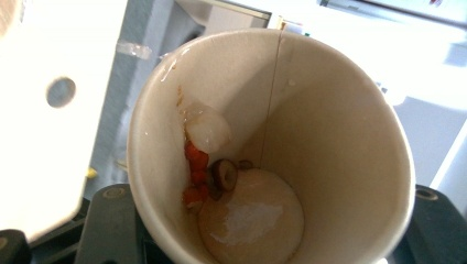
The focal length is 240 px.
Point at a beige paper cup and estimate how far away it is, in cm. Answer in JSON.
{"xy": [302, 106], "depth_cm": 10.7}
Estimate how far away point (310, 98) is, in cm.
10.1
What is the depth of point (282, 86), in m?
0.107
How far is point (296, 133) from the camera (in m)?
0.118
